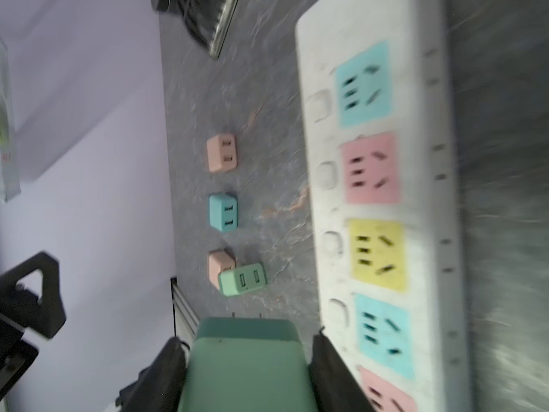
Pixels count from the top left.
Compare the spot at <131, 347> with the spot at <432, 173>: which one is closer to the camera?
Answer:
the spot at <432, 173>
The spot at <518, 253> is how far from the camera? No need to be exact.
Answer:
0.14 m
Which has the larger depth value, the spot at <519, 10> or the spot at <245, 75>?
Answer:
the spot at <245, 75>
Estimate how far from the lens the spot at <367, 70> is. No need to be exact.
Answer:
0.15 m
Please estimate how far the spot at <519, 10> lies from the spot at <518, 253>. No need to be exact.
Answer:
0.10 m
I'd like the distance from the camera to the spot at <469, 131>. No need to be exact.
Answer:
0.15 m
